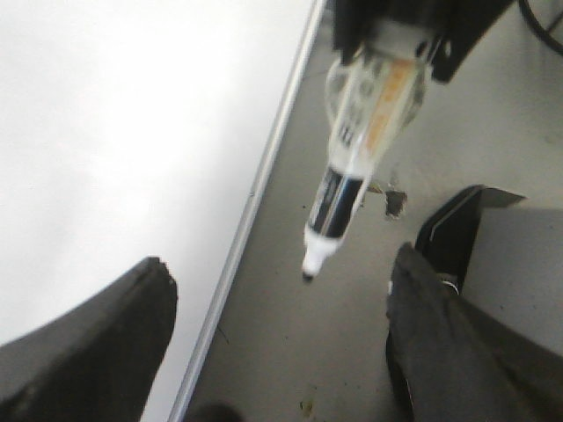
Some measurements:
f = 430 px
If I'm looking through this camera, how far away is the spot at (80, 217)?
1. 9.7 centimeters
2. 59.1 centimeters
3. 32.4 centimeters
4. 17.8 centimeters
3
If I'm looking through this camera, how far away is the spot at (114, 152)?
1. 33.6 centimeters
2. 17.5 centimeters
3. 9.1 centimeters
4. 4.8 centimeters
1
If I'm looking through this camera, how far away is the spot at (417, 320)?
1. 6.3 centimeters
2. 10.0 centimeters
2
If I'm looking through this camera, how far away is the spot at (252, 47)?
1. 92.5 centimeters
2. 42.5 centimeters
2
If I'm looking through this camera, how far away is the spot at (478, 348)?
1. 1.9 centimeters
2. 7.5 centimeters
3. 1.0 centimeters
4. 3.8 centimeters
2
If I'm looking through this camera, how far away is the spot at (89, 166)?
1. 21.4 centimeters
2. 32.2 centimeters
2
